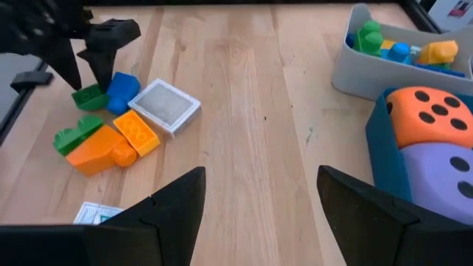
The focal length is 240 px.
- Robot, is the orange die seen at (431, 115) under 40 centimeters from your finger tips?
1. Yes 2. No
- 1.
